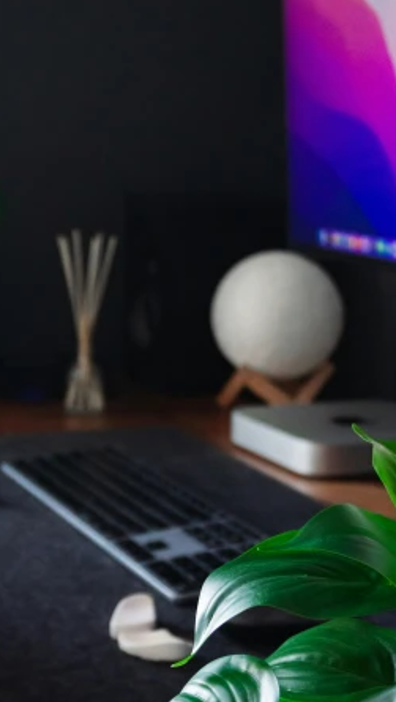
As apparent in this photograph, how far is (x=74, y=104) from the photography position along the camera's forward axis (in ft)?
7.68

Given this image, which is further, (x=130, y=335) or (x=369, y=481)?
(x=130, y=335)

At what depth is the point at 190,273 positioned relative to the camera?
2.19 metres

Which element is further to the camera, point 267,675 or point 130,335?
point 130,335

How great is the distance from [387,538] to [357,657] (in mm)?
53

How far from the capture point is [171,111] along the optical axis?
2387mm

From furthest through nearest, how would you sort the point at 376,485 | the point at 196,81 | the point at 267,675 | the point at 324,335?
the point at 196,81 → the point at 324,335 → the point at 376,485 → the point at 267,675

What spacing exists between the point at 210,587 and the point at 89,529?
2.74ft

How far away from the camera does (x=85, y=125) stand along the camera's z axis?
92.5 inches

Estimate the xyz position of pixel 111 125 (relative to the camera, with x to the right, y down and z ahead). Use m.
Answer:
(-0.12, -0.32, 2.36)

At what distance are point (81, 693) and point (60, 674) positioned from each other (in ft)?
0.13

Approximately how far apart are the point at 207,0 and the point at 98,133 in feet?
0.82

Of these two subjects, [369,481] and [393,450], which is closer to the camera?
[393,450]

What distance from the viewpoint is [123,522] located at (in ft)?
4.62

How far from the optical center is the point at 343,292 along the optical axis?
90.8 inches

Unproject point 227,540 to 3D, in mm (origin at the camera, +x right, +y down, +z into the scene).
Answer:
(25, 156, 1348)

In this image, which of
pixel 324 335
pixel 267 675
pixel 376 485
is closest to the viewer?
pixel 267 675

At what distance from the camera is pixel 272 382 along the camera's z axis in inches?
83.0

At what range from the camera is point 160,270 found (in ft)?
7.22

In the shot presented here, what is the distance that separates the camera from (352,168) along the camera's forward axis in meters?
1.84

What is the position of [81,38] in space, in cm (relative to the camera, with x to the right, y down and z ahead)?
(-17, -44, 233)

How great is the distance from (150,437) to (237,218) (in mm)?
463

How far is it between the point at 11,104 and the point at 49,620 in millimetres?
1288
